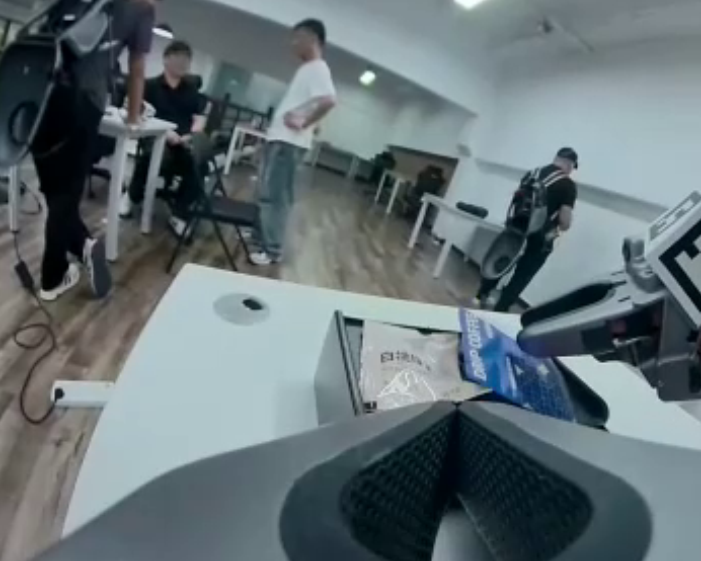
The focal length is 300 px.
What's the depth of the spot at column 452, row 128 in this frame? Roughly is fine. Say it as you would aloud.

four hundred sixty-four centimetres

Give me the depth of the spot at column 513, row 106. Roughly is fine. Say it as you would aloud.

three hundred twenty-six centimetres

How far does the spot at column 195, row 306 sit from the spot at column 337, row 41? Roughly is fine. Say it as you would aloud.

four hundred twenty-one centimetres

Estimate the distance between the camera and the spot at column 392, row 94. Roughly is fine. Say it as you would aloud.

five hundred fourteen centimetres

What's the z-distance of the spot at column 337, row 41 from the camera? Roughly is fine. Say it as you would aloud.

three hundred thirty-one centimetres

What is the distance between the camera and the spot at column 195, row 306? Roughly is fine. Say it as you would aloud.

thirty-six centimetres

How far apart are the spot at column 513, row 106 and the spot at column 343, row 130 in real space, point to point? Roughly is fine. Say it as you would aloud.

three hundred twenty-one centimetres

distance the spot at column 452, row 128 and the spot at column 456, row 323
Roughly is fine. Say it as you would aloud.

five hundred fifteen centimetres

